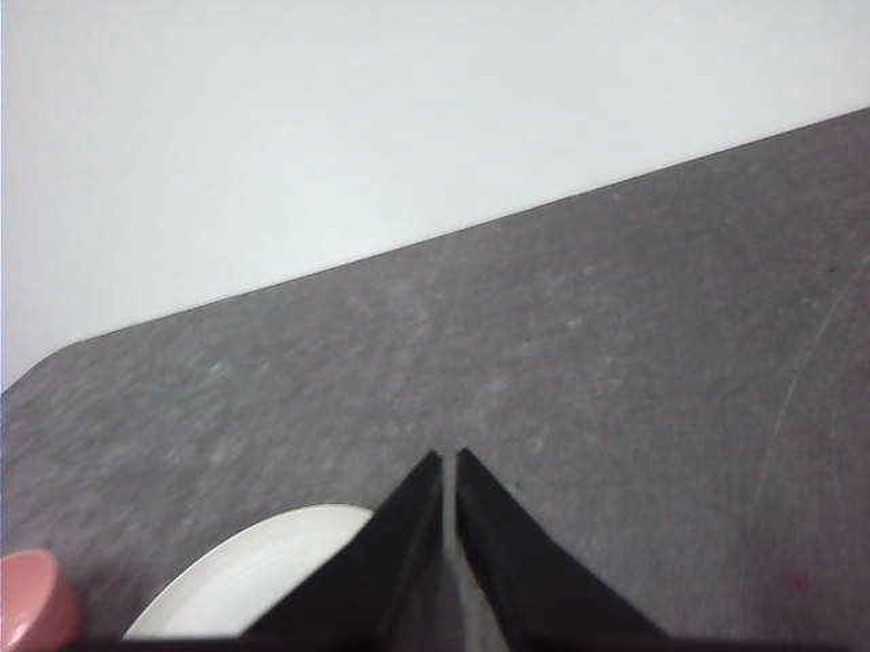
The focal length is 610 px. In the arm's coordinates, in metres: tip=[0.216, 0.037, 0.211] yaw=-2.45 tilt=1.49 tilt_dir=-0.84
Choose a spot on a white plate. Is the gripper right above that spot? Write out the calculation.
White plate: pixel (252, 577)
Going straight down, the gripper lands: below the picture
Error right in the picture ≈ -0.206 m
Error up in the picture ≈ 0.177 m
Picture right, in the arm's axes = (cos(yaw), sin(yaw)) = (cos(-2.45), sin(-2.45)) = (-0.770, -0.638)
Picture up, in the arm's axes = (-sin(yaw), cos(yaw)) = (0.638, -0.770)
Move = error right × picture right + error up × picture up = -0.206 × (-0.770, -0.638) + 0.177 × (0.638, -0.770) = (0.272, -0.005) m
New position = tip + move = (0.216, 0.037) + (0.272, -0.005) = (0.488, 0.032) m
Length of the move = √(0.272² + (-0.005)²) = 0.272 m
Lined up (within 0.02 m)? 0.272 ≥ 0.02, so no
